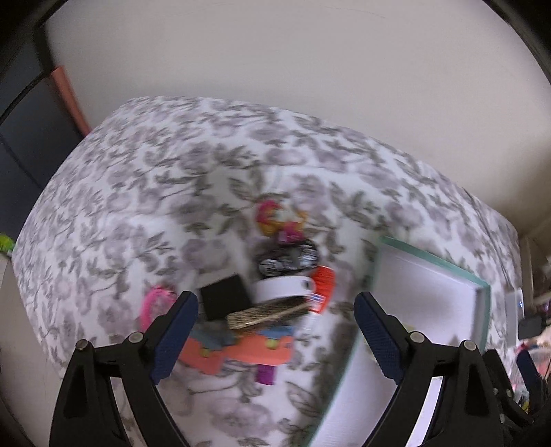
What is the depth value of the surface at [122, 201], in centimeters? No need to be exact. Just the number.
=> 30
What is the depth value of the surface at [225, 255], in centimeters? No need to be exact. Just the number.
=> 26
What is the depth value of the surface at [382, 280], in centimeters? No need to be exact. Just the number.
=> 24
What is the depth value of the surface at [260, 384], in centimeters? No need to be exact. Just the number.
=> 19
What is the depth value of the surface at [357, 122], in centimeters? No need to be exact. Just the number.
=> 36
